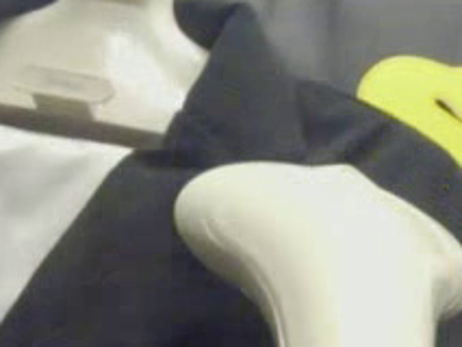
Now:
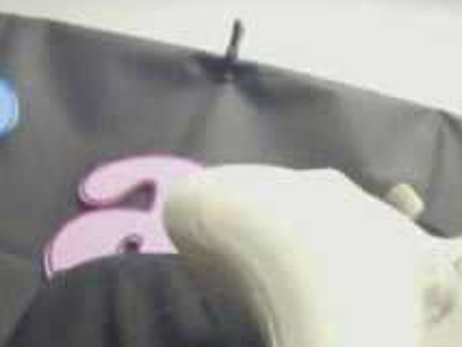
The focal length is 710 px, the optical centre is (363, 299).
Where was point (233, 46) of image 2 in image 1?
out of view
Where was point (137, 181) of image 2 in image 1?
out of view
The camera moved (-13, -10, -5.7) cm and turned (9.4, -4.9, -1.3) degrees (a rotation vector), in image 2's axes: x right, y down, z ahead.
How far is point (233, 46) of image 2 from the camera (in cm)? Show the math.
Same point in image 1: out of view, so can't triangulate
Depth by eye ≈ 95.4 cm
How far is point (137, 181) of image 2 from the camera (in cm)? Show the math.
Same point in image 1: out of view, so can't triangulate
Depth by eye ≈ 81.5 cm
